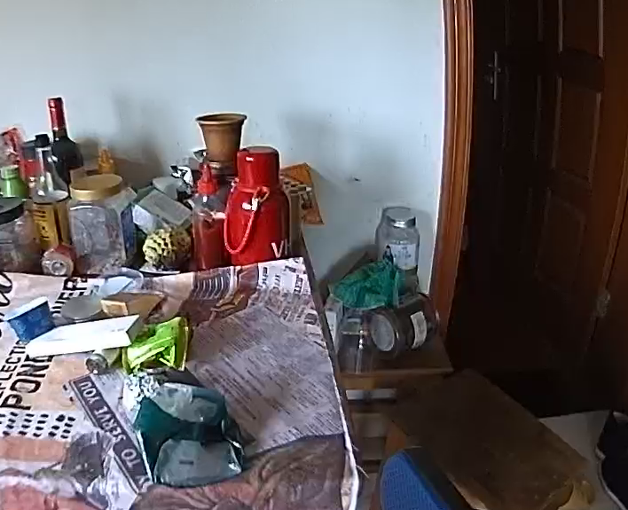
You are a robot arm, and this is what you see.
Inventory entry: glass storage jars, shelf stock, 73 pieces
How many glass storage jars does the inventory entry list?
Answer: The entry lists 73 pieces.
The point at (x=45, y=253) to the red thermos at pixel (x=256, y=223), how far?
Answer: 35.6 cm
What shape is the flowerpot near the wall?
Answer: Round, tapering towards the bottom
Give me the depth of the wooden stool at pixel (x=482, y=450).
Answer: 90.5 cm
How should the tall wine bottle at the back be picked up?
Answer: Grip it gently and keep it upright
In this picture, how far from the camera is the bright green wrapper at pixel (x=155, y=346)?
Answer: 62.7 cm
Estimate depth: the red thermos at pixel (x=256, y=223).
Answer: 81.2 cm
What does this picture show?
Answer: A cluttered table covered with printed paper, with wrappers and small containers on it, jars and bottles crowded along the wall behind, and a dark wooden door to the right.
